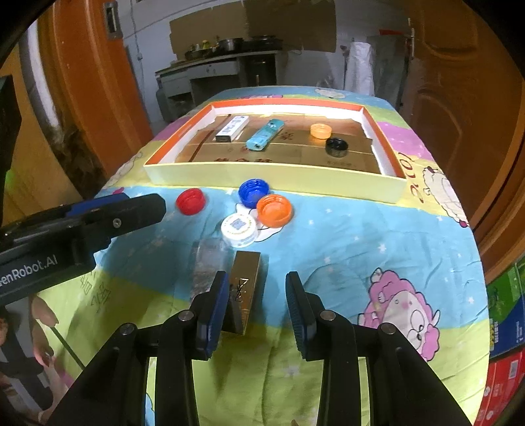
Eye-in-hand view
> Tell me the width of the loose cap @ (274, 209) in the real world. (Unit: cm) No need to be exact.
Roughly 3 centimetres
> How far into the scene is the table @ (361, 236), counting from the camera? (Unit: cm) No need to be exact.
Roughly 16 centimetres
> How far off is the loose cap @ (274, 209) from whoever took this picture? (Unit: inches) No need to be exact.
Roughly 7 inches
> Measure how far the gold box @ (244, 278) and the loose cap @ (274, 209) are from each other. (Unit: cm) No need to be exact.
Roughly 7 centimetres
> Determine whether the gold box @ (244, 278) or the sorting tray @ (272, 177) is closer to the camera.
The gold box
